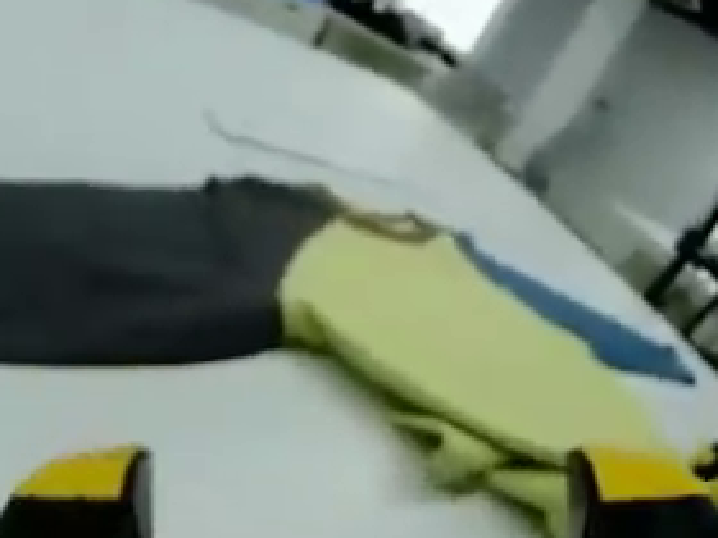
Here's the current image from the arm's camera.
[request] How much farther off is the surface at (437, 11) than the surface at (652, 149)? (Unit: meters) Number only.
[reply] 0.89
[request] Please tell me the depth of the surface at (378, 201) as seen from the camera. (Unit: meters) Number only.
[reply] 0.52
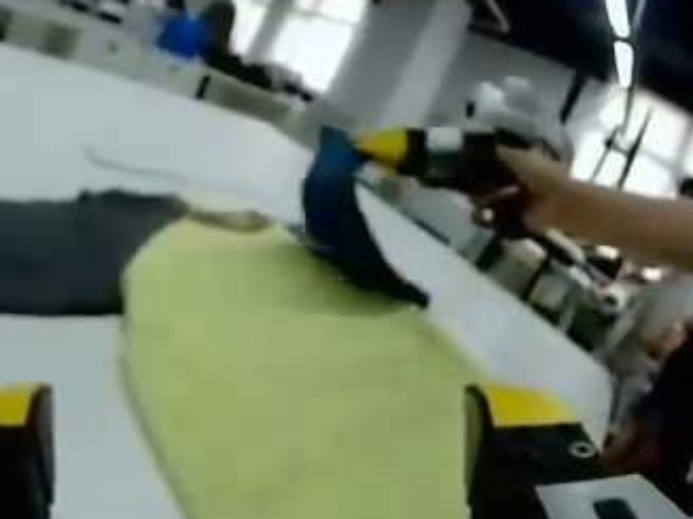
[request] How much farther off is the surface at (569, 64) than the surface at (56, 215)? (Unit: meters) Number only.
[reply] 3.99
[request] Please tell me the depth of the surface at (100, 151) as seen from the camera. (Unit: meters) Number only.
[reply] 0.46
